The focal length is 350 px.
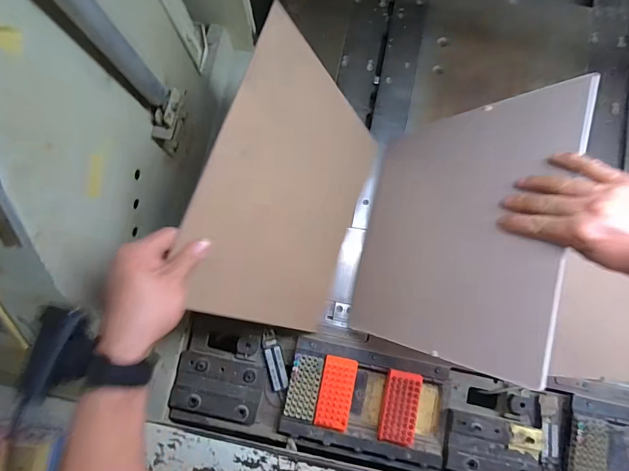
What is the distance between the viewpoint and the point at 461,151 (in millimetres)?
568

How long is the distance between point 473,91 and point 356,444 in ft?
2.253

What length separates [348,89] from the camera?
70.9 centimetres

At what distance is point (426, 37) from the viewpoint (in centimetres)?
71.9

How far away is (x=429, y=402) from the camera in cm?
63.1

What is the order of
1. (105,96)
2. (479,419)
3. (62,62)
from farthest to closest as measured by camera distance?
(479,419)
(105,96)
(62,62)

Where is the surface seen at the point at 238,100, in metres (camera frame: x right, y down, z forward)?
(-0.082, -0.146, 0.385)

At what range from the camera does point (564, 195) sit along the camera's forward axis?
362 millimetres

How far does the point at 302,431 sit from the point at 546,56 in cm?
86.1

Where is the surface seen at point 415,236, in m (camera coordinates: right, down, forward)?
(0.180, 0.003, 0.637)

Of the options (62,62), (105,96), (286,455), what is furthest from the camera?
(286,455)

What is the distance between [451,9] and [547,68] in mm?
227

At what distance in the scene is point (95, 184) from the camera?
0.395 meters

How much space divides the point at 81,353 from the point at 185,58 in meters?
0.443

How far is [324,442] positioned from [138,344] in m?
0.417

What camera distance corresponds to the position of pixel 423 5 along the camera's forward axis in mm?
735

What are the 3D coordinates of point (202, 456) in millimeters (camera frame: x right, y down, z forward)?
(-172, 339, 537)

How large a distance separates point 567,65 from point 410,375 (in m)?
0.682

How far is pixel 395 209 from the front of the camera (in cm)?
65.4

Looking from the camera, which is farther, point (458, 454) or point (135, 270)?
point (458, 454)

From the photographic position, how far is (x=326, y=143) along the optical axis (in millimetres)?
533

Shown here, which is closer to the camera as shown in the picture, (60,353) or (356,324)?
(60,353)

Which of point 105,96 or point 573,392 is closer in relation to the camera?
point 105,96
